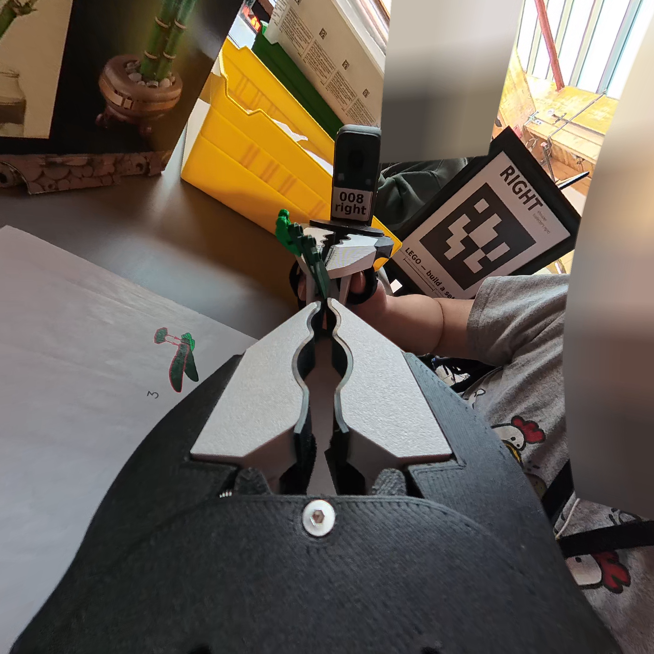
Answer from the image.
Of point (425, 229) and the counter near (170, 244), nearest the camera position is the counter near (170, 244).
Along the camera's viewing axis, the open booklet near (106, 354) is 14.6 cm out.
Of point (283, 415) and point (449, 327), the one nearer the lens is point (283, 415).
The yellow bin near (254, 155) appears at a camera distance of 26.6 cm.
Measured from the camera, point (109, 119) is 17.0 cm away.
Between point (620, 561) and point (332, 556), the one more in the foreground is point (332, 556).
Between point (372, 107) and the yellow bin near (254, 155), the distance is 42.1 cm.
